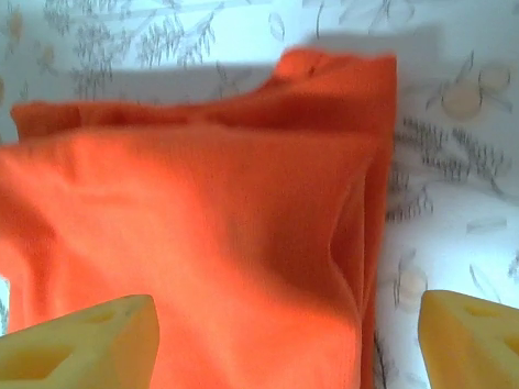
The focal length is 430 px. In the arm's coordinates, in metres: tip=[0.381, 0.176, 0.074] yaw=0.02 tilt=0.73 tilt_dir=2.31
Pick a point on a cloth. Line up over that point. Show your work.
Cloth: pixel (234, 210)
Going straight down, the gripper lands at: (333, 289)
Offset right in the image ≈ -0.026 m
Offset up in the image ≈ 0.021 m
Image right, in the arm's axes = (cos(yaw), sin(yaw)) = (cos(0.02), sin(0.02)) = (1.000, 0.020)
Image up, in the arm's axes = (-sin(yaw), cos(yaw)) = (-0.020, 1.000)
Move = offset right * image right + offset up * image up = -0.026 * (1.000, 0.020) + 0.021 * (-0.020, 1.000) = (-0.026, 0.020) m
Target = tip + move = (0.381, 0.176) + (-0.026, 0.020) = (0.355, 0.196) m
Length of the move = sqrt((-0.026)^2 + 0.020^2) = 0.033 m
Lined up before the move (within 0.02 m)? 0.033 >= 0.02, so no
